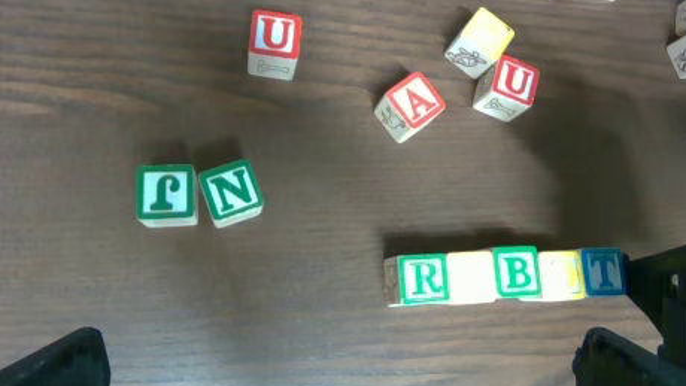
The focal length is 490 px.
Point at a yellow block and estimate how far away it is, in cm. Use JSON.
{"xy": [488, 33], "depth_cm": 32.2}
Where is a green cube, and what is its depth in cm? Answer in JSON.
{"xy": [166, 191], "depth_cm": 26.2}
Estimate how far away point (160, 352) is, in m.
0.27
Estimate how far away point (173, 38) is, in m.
0.31
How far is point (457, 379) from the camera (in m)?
0.30
